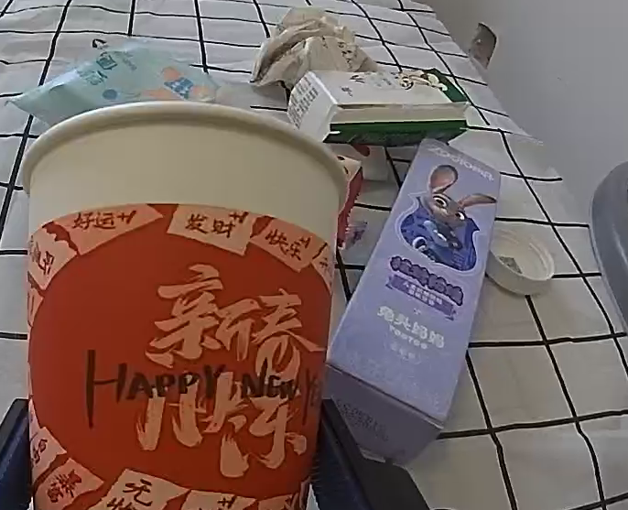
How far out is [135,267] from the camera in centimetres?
8.2

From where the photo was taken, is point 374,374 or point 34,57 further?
point 34,57

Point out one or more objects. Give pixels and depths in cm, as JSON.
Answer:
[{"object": "upright cup", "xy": [178, 339], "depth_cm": 8.1}]

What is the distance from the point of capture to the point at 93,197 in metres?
0.083

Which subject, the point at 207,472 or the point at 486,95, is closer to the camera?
the point at 207,472

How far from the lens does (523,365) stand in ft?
0.744

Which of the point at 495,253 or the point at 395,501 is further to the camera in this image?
the point at 495,253

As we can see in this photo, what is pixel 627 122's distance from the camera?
65.6 cm

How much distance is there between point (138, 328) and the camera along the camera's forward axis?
81mm

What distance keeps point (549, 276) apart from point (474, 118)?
14.1 cm

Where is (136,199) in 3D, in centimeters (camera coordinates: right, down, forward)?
(-2.7, -0.9, 8.3)

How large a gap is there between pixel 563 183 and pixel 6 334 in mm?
323

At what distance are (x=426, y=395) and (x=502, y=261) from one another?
0.125 metres

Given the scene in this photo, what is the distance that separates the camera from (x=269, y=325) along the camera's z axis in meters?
0.088

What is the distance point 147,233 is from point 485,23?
3.327 feet

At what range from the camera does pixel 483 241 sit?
22.4 cm

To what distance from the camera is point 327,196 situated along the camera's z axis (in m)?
0.103

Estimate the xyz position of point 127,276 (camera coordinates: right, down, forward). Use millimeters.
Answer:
(-28, 3, 82)
